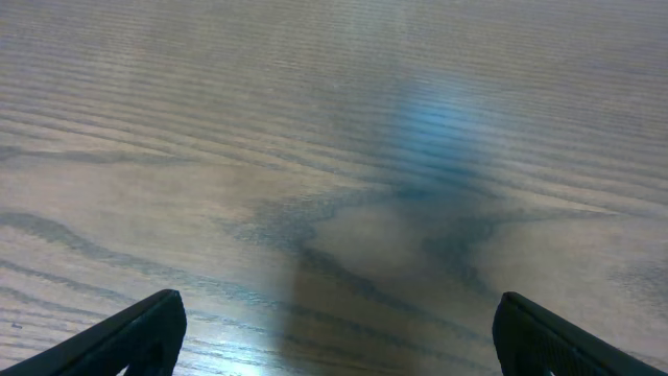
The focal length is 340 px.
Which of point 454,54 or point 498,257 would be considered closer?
point 498,257

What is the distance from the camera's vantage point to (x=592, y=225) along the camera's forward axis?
0.193 meters

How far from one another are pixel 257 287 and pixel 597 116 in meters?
0.237

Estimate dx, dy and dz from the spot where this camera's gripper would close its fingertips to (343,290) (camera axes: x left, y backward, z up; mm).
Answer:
(-5, -87, -21)

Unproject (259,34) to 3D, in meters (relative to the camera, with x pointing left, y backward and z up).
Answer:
(0.056, -0.245, 0.112)

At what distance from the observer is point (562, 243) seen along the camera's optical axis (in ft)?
0.621

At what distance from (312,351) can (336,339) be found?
1.3cm

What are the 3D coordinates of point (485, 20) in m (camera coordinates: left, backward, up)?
(-0.110, -0.247, 0.124)

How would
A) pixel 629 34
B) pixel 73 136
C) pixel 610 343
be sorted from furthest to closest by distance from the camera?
1. pixel 629 34
2. pixel 73 136
3. pixel 610 343

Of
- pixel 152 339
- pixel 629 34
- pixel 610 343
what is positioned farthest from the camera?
pixel 629 34

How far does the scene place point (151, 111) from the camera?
223mm

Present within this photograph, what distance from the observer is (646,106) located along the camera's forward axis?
22.0 cm

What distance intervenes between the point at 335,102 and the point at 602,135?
0.562ft

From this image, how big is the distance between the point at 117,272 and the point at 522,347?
0.198m

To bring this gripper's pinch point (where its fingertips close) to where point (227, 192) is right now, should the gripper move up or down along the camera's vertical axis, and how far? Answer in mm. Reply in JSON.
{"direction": "up", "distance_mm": 31}

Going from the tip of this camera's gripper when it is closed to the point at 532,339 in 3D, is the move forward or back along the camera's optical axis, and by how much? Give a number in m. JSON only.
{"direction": "back", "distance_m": 0.018}

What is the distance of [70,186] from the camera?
8.09 inches

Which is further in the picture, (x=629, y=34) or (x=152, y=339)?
(x=629, y=34)

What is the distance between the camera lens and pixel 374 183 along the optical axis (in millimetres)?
203

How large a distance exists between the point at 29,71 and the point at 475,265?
32.2 cm

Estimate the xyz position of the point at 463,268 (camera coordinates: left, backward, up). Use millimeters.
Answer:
(-70, -185, -44)

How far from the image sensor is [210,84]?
23.0cm

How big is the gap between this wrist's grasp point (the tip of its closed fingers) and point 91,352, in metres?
0.056

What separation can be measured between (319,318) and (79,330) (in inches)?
4.99

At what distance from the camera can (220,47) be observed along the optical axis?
24.1cm

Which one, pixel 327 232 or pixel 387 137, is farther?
pixel 387 137

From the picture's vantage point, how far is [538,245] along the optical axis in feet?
0.620
